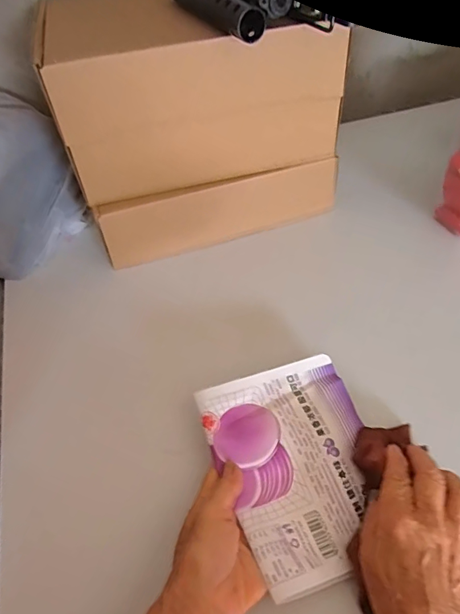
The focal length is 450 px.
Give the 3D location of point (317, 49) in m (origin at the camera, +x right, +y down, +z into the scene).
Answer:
(0.093, -0.273, 0.487)

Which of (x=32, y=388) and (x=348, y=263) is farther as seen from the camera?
(x=348, y=263)

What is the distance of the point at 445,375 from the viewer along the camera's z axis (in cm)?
66.0

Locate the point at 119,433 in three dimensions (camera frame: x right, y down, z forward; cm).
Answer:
(-10.9, 12.5, 44.6)

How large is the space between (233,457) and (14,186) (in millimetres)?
398

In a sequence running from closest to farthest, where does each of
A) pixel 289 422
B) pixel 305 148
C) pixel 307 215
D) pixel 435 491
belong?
1. pixel 435 491
2. pixel 289 422
3. pixel 305 148
4. pixel 307 215

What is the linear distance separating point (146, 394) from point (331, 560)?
9.42 inches

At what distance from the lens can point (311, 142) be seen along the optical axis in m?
0.570

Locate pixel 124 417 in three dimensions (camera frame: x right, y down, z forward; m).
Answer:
(-0.107, 0.112, 0.459)

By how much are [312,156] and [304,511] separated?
0.423m

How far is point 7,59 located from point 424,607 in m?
0.790

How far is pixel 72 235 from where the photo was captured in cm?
63.4

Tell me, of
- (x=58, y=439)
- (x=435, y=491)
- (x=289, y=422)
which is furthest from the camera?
(x=58, y=439)

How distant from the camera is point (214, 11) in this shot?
455mm

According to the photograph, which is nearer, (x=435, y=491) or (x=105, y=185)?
(x=435, y=491)

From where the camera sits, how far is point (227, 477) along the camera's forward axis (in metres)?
0.356

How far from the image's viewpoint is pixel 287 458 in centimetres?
38.1

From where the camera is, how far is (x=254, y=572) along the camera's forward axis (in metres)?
0.312

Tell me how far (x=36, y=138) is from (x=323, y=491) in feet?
1.713

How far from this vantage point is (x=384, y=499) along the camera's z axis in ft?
1.100

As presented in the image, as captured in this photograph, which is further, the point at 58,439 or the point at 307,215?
the point at 307,215

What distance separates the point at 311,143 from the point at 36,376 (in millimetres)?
428

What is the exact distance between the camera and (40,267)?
0.600 metres
